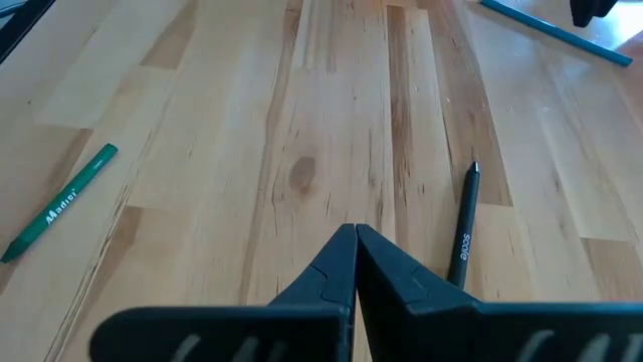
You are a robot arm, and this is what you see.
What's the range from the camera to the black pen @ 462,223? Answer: About 21.7cm.
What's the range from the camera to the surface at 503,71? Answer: About 30.7cm.
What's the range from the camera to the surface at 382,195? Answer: About 22.8cm.
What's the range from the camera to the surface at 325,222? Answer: About 21.4cm.
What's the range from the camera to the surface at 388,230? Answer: About 21.5cm.
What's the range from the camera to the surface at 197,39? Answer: About 29.2cm.
